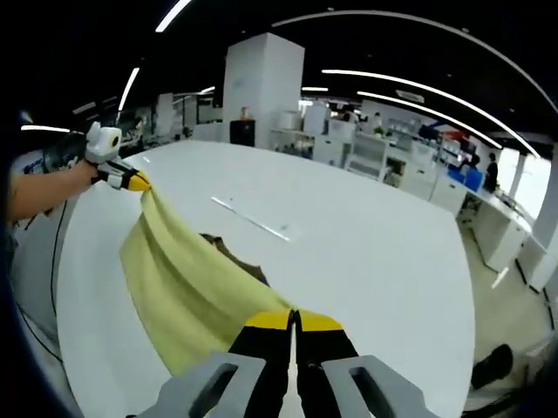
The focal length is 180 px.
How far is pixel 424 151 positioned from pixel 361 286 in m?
2.016

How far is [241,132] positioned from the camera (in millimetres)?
2485

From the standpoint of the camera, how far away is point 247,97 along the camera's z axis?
7.993 feet

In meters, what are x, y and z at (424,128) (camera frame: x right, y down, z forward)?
(4.087, -2.816, 3.897)

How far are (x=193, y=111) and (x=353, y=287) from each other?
6.270 m

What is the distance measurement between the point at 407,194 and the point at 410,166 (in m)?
1.355

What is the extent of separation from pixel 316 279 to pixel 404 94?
653.1 cm

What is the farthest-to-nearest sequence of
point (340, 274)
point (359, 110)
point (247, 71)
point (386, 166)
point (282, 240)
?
point (359, 110) → point (247, 71) → point (386, 166) → point (282, 240) → point (340, 274)

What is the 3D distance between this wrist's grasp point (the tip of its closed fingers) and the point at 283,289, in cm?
15.7

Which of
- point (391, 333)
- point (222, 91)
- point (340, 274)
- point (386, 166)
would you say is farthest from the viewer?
point (222, 91)

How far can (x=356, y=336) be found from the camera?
8.15 inches

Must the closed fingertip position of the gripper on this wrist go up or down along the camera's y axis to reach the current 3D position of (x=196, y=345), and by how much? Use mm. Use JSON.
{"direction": "down", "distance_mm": 91}

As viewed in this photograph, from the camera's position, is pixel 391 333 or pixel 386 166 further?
pixel 386 166

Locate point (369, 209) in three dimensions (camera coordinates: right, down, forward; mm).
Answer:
(246, -38, 521)

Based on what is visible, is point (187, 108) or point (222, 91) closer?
point (222, 91)

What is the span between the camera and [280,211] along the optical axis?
472 mm

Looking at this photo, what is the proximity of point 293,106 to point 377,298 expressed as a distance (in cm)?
334.6

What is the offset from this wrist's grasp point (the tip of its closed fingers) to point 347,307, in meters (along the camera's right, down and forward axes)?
(0.079, 0.075, 0.121)

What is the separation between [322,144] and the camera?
2121 mm

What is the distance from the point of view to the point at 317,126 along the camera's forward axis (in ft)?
7.014

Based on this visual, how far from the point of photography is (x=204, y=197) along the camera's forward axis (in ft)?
1.699

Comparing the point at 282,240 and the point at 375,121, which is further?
the point at 375,121

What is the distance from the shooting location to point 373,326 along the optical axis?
0.713 ft

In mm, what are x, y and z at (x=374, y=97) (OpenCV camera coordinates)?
(2801, -4054, 4498)

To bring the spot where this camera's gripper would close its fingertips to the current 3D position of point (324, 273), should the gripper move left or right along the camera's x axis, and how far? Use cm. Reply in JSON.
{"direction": "right", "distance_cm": 5.3}

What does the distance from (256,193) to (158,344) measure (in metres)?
0.470

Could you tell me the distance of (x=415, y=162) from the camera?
5.305 feet
